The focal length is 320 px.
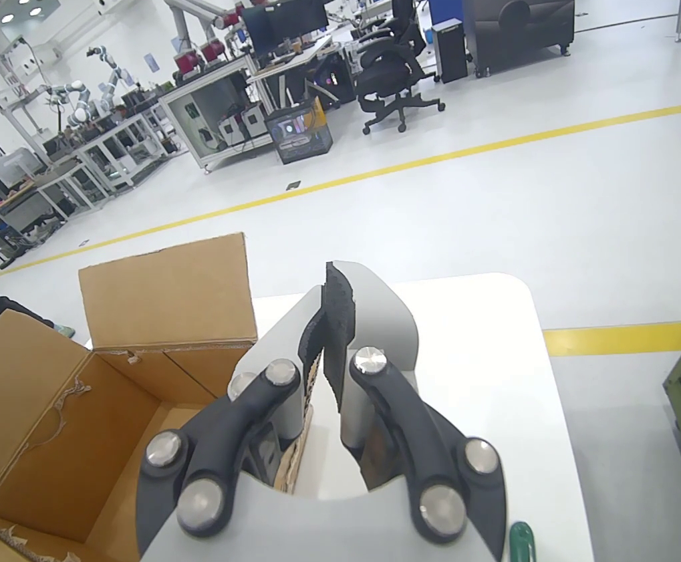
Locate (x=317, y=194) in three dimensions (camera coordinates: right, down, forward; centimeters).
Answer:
(-19.5, -63.5, 238.2)

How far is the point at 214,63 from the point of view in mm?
3265

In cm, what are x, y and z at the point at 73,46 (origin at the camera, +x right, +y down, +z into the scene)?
(-450.8, -396.8, 496.4)

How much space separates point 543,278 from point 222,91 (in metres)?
3.64

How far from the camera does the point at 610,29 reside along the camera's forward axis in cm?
295.5

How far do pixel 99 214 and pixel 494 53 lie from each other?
16.543 feet

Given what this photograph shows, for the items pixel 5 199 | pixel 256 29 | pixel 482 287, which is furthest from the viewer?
pixel 5 199

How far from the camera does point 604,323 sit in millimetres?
1006

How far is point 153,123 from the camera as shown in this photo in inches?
204.21

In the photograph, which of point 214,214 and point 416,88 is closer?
point 214,214

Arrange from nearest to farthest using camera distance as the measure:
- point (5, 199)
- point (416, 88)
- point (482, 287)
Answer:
point (482, 287)
point (416, 88)
point (5, 199)

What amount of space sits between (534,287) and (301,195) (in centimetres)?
176.7

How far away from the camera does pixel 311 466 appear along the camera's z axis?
1.281 ft

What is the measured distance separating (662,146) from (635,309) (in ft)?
3.75

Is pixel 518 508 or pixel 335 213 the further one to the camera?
pixel 335 213

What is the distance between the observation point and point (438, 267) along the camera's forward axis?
1447 mm

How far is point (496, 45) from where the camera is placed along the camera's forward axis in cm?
282.0

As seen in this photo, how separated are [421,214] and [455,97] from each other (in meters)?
1.76

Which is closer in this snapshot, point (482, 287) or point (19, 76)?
point (482, 287)

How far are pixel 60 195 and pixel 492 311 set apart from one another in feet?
20.54

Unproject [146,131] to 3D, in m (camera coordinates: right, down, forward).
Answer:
(-3.092, -2.359, 4.905)

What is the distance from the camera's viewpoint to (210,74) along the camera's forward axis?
3091mm

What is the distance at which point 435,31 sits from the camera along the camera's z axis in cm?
294.8
